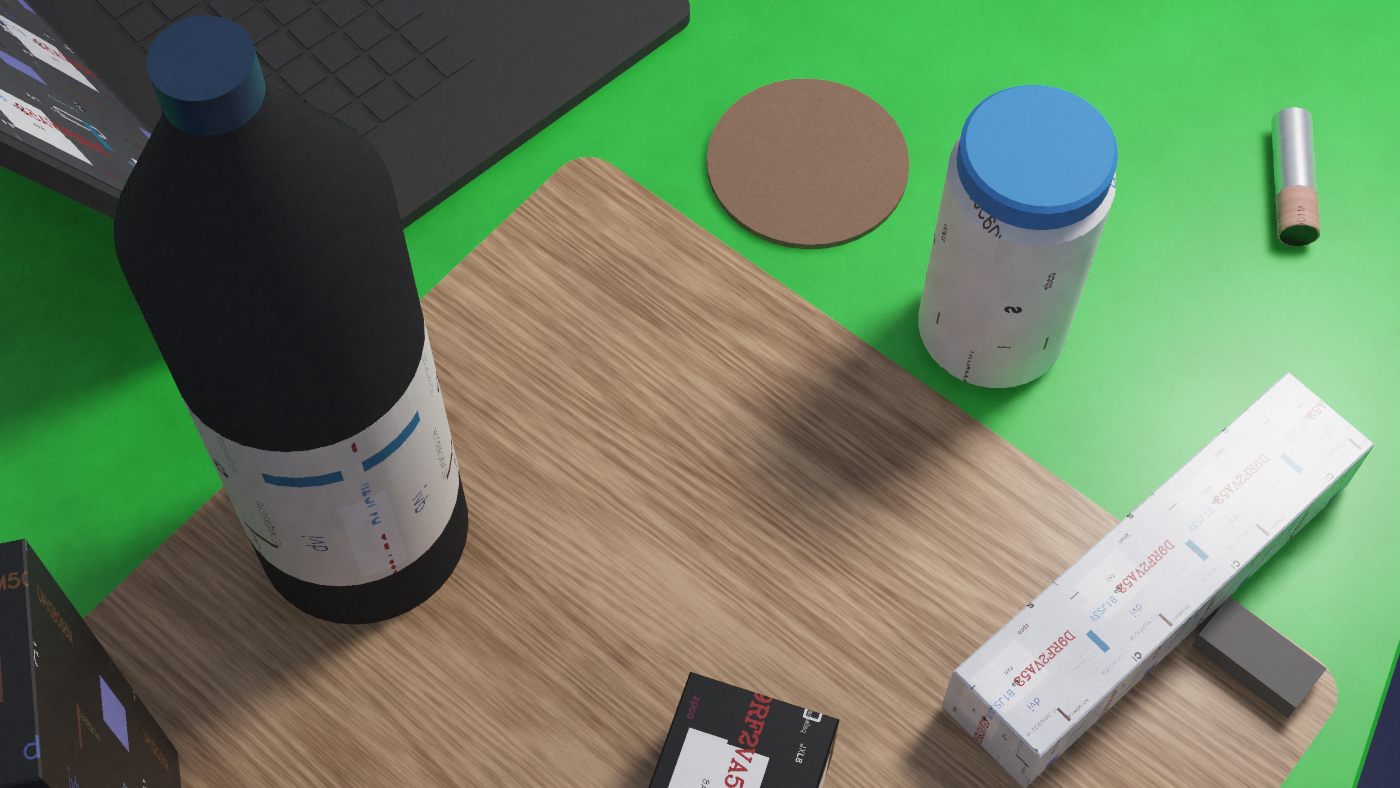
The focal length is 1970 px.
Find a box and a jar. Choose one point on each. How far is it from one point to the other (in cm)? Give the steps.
Box: at (1153, 578), depth ≈ 76.8 cm
Jar: at (1016, 234), depth ≈ 74.9 cm
Offset in the image plane ≈ 14.4 cm
Depth offset = 76.8 - 74.9 = 1.9 cm
Total distance = sqrt(offset in the image plane^2 + depth offset^2) = sqrt(14.4^2 + 1.9^2) = 14.5 cm
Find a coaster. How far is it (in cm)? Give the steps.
Location: (808, 163)
Edge pixels: (707, 163), (909, 163)
Apparent span = 909 - 707 = 202 px
Physical span ≈ 9.3 cm
Distance from the camera = focal length * physical span / apparent span = 1970 * 9.3 / 202 = 90.7 cm
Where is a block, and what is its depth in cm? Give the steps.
Location: (1259, 657)
Edge pixels: (1210, 620), (1307, 693)
Apparent span = sqrt((1307 - 1210)^2 + (693 - 620)^2) = 121 px
Physical span ≈ 4.6 cm
Distance from the camera = focal length * physical span / apparent span = 1970 * 4.6 / 121 = 74.9 cm
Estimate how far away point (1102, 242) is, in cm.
89.1
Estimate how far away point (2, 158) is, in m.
0.68
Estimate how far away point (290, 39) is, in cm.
92.9
